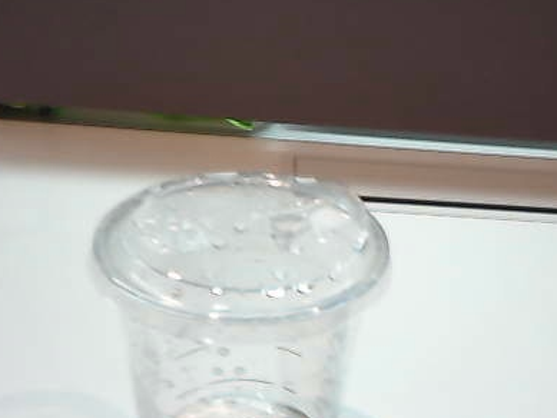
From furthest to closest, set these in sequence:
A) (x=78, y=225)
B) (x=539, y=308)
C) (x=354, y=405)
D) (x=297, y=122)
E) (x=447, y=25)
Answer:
1. (x=297, y=122)
2. (x=447, y=25)
3. (x=78, y=225)
4. (x=539, y=308)
5. (x=354, y=405)

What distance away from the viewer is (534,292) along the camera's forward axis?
46.8 cm

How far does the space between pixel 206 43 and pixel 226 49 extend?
0.066 ft

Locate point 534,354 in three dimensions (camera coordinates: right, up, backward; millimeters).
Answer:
(162, -92, -404)

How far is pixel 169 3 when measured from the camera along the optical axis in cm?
62.9

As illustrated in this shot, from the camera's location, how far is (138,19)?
25.20 inches

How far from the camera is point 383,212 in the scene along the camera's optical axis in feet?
1.877

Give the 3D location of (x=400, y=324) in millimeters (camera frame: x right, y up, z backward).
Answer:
(80, -76, -426)

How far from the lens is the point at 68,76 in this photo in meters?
0.677

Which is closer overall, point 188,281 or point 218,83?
point 188,281

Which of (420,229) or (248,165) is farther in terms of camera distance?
(248,165)

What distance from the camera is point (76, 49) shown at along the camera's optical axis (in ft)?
2.170

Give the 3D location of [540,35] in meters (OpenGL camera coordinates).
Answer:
(0.255, 0.170, -0.612)

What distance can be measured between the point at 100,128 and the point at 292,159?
20.8 cm

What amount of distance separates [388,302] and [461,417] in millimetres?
110

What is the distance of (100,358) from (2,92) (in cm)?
41.2

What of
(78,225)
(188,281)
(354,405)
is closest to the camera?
(188,281)

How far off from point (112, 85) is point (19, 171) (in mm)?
134

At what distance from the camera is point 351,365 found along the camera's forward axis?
38.6 centimetres

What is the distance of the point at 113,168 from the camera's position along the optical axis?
618 millimetres

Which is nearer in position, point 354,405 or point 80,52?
point 354,405

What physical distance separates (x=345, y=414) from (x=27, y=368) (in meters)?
0.175

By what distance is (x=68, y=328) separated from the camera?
0.407 meters
